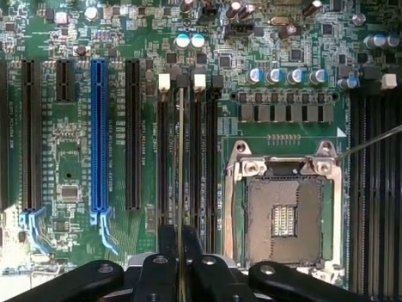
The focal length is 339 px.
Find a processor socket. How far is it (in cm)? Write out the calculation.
Pixel: (285, 215)
Edges: (223, 211), (342, 211)
Size in pixels = 342 - 223 = 119 px
Actual size: about 7.8 cm
Distance from the camera = focal length * actual size / size in pixels = 339 * 7.8 / 119 = 22.2 cm
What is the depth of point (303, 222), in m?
0.21
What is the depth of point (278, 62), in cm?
21.4
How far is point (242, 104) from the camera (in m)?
0.21
